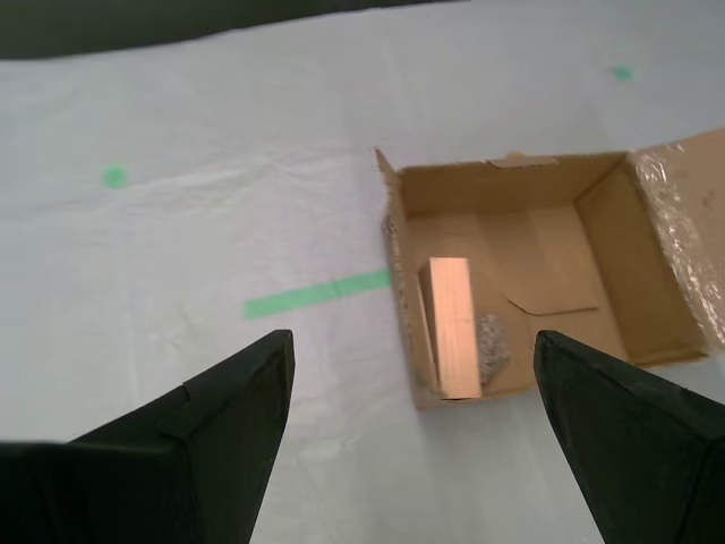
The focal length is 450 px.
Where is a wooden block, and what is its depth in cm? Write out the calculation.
Position in the image: (444, 277)
Opposite edges: (442, 258), (458, 398)
Size in pixels = √((458 - 442)² + (398 - 258)²) = 141 px
Real size ≈ 12.3 cm
Distance from the camera = focal length × real size / size in pixels = 450 × 12.3 / 141 = 39.3 cm
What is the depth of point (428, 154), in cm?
52.5
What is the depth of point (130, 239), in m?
0.455
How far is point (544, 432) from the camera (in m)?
0.436
